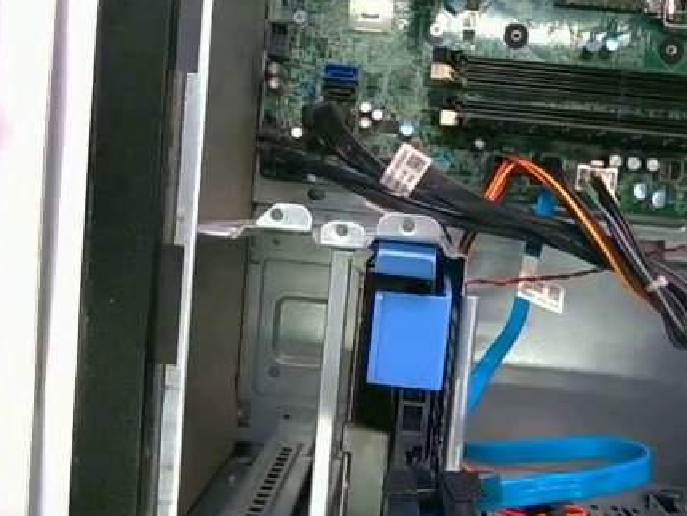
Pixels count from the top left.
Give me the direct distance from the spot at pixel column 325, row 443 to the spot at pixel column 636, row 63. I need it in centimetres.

23.7

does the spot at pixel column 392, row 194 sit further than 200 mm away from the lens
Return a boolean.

True

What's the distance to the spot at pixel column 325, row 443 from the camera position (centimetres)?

18.3

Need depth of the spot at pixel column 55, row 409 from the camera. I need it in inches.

14.1

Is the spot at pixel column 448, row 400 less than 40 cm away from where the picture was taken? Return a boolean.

True

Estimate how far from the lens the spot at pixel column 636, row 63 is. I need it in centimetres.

29.7

